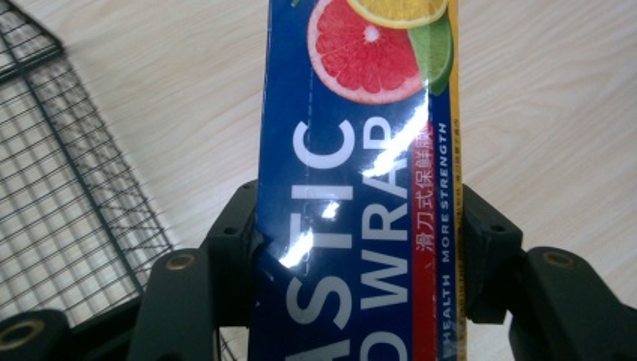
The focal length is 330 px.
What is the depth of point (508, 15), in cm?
27.7
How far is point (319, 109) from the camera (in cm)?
7.7
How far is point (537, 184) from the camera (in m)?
0.259
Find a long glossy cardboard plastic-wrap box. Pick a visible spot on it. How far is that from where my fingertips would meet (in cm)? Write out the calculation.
Where the fingertips would meet: at (346, 202), depth ~ 11.4 cm
Long glossy cardboard plastic-wrap box: at (359, 294), depth ~ 7.1 cm
Forward = object depth - fingertip depth = 7.1 - 11.4 = -4.3 cm
Right of the fingertips ~ -0.1 cm
Down from the fingertips ~ 1.7 cm
Distance = sqrt(forward**2 + right**2 + down**2) = sqrt((-4.3)**2 + (-0.1)**2 + 1.7**2) = 4.6 cm
